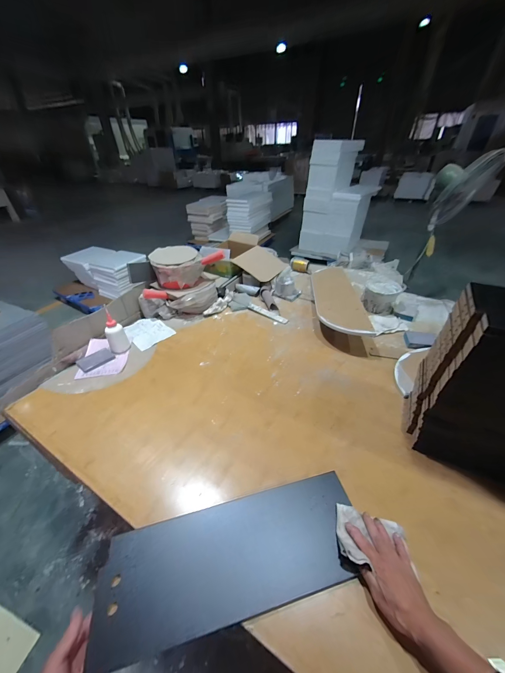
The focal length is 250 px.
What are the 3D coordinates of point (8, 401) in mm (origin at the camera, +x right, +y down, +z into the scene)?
(-751, 201, 770)

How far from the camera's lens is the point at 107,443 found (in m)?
0.576

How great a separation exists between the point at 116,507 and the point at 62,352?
0.573m

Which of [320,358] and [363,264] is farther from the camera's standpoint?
[363,264]

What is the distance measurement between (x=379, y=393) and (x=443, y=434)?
0.190 meters

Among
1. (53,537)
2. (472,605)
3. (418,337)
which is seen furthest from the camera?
(53,537)

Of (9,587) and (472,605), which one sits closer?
(472,605)

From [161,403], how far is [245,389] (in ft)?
0.757

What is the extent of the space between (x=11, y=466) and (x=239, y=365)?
4.626ft

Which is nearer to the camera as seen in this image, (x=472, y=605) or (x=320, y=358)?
(x=472, y=605)

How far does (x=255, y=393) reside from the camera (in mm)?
710

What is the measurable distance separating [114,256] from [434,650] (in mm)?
2847

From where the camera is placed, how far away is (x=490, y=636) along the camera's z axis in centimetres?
38.1

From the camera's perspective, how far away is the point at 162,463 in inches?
22.03

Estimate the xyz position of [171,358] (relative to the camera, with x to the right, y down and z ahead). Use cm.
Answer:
(-27.0, 7.2, 83.7)

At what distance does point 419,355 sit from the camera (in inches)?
30.39

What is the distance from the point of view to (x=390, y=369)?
0.766 metres

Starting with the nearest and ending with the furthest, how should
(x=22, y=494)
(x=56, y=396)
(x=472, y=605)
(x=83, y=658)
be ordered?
(x=83, y=658) < (x=472, y=605) < (x=56, y=396) < (x=22, y=494)

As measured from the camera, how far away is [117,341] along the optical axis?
842mm

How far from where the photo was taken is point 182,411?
0.664 metres

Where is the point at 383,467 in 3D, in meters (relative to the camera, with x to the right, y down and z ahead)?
(0.288, 0.289, 0.550)

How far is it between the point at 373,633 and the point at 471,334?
484 millimetres

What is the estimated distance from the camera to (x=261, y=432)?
616 mm
